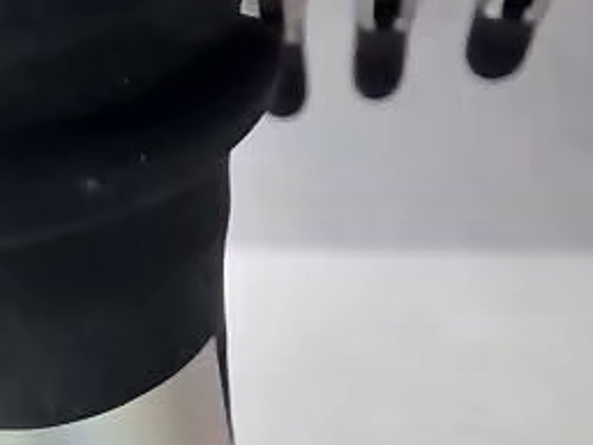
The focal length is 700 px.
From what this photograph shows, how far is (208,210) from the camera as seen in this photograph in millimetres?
78

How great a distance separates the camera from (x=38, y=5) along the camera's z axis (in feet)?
0.173

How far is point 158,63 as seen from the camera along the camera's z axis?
62 mm

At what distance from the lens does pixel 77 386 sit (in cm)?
8.0

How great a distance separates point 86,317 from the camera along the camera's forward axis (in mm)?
75

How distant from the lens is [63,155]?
0.208ft

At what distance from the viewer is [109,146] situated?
0.211 ft

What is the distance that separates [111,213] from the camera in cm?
6.9
